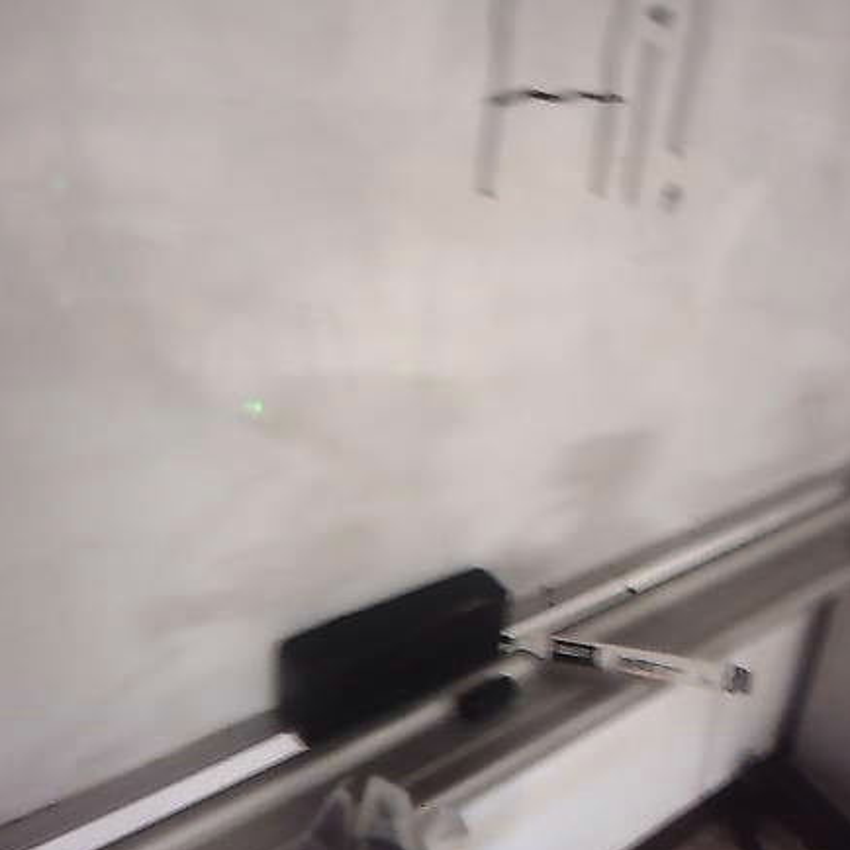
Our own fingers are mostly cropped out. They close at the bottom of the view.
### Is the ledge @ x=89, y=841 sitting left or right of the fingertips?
left

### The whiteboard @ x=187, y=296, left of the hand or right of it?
left

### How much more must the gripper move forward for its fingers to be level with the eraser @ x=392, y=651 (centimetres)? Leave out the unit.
28.1

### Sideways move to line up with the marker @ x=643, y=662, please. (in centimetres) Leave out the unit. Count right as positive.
12.3

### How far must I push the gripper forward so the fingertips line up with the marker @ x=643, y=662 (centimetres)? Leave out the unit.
32.6

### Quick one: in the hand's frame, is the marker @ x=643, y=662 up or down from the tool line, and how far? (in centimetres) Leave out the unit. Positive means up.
-26.0

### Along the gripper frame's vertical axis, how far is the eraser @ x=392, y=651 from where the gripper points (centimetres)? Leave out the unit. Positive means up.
-21.5

